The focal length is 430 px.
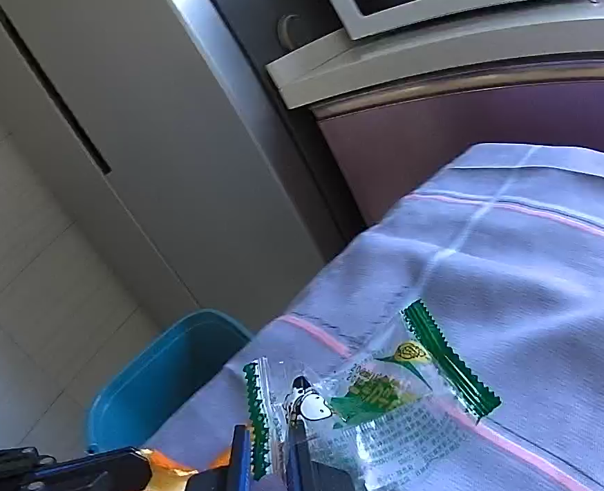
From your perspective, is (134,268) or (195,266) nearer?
(195,266)

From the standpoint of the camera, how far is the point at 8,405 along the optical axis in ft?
3.623

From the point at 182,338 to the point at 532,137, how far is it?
1.680ft

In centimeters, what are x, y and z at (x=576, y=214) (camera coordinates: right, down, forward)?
(17.4, -2.8, 23.0)

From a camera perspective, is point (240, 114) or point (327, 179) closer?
point (240, 114)

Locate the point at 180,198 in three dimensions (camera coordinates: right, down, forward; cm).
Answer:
(-25.3, -10.6, 87.3)

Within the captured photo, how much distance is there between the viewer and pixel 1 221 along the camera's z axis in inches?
44.85

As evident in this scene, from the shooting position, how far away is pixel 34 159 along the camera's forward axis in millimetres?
1163

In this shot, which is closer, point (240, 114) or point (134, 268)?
point (240, 114)

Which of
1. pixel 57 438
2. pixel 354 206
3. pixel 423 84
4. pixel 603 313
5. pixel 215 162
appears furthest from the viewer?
pixel 57 438

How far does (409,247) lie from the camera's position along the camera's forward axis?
0.897ft

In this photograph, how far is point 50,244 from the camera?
1263mm

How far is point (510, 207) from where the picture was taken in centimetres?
26.5

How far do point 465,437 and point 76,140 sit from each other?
1.069 metres

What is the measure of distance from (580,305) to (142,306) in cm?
150.4

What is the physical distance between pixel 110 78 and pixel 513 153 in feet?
2.344

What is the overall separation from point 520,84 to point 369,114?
0.779 ft

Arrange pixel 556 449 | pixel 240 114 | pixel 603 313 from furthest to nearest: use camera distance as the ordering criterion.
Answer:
1. pixel 240 114
2. pixel 603 313
3. pixel 556 449

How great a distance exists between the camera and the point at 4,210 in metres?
1.149

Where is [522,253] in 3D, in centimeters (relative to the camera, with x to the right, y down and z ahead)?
(12.9, -0.1, 22.6)

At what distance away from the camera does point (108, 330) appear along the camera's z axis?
55.30 inches

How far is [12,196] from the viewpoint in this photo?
117.0 cm

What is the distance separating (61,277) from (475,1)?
4.613 ft
